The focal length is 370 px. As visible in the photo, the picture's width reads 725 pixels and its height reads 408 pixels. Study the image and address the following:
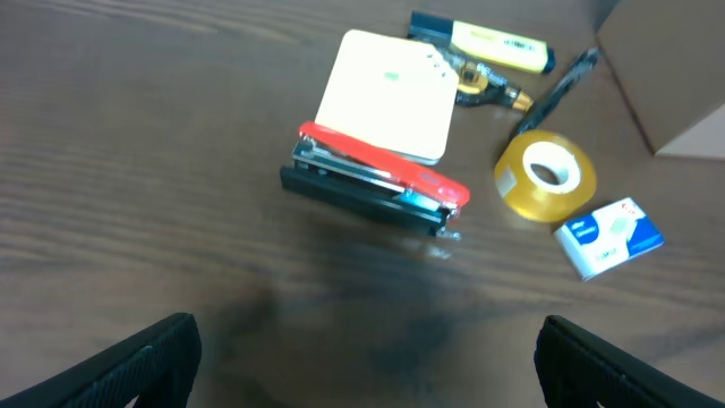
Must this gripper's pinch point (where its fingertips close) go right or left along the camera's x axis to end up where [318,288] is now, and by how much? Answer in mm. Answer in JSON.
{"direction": "left", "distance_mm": 23}

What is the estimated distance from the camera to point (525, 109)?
26.1cm

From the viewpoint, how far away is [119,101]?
0.746 feet

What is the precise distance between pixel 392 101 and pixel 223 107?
0.108m

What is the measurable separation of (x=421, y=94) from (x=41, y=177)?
219 millimetres

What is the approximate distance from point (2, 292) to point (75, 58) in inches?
6.18

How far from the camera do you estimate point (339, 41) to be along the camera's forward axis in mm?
277

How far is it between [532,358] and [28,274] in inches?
9.68

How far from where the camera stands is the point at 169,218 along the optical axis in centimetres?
19.4

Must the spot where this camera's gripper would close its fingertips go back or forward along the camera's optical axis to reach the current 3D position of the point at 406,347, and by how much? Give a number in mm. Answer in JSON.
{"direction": "forward", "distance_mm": 81}

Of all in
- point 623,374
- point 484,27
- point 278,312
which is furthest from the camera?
point 484,27

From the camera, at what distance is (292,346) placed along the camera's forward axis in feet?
0.560

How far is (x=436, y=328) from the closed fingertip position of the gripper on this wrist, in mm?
98

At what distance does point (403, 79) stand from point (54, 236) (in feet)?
0.685

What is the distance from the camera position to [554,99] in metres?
0.261

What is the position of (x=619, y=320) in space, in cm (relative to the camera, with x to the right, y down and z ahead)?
(13.5, 6.2, 19.5)

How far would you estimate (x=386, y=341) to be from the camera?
17.6 centimetres

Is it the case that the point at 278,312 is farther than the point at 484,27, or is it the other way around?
the point at 484,27

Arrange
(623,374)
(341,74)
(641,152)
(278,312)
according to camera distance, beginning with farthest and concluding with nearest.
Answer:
(641,152) > (341,74) > (278,312) > (623,374)

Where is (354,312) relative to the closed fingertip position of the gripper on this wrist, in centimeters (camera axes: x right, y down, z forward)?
(-0.5, 1.9, 8.6)

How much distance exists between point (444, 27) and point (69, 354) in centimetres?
29.6

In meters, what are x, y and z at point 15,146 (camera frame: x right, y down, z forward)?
(-0.197, -0.032, 0.204)

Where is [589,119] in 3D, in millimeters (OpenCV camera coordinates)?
(163, -62, 267)

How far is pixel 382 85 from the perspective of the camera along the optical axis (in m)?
0.229

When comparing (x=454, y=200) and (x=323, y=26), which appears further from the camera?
(x=323, y=26)

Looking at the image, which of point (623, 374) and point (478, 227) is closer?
point (623, 374)

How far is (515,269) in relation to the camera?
202 mm
